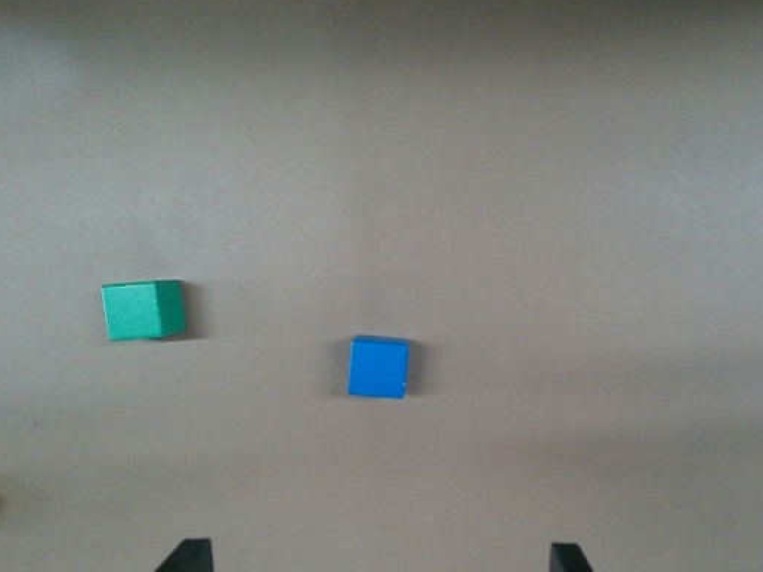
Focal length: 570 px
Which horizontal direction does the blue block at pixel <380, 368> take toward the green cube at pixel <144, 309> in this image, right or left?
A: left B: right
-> A
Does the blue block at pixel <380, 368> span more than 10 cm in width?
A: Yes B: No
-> B
